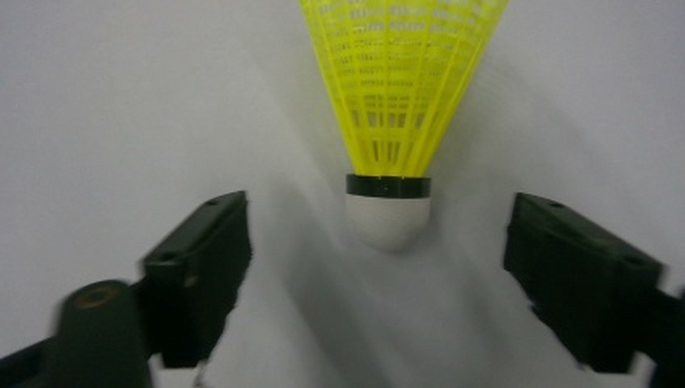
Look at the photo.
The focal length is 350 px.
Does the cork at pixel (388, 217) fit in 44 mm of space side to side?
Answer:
Yes
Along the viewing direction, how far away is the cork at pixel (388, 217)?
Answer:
4 in
